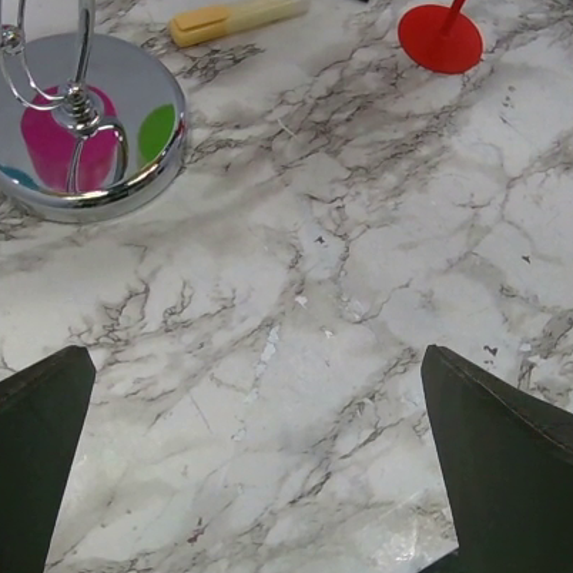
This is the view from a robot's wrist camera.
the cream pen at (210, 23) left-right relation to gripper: left
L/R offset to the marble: right by 0.189 meters
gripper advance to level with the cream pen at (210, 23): 0.346 meters
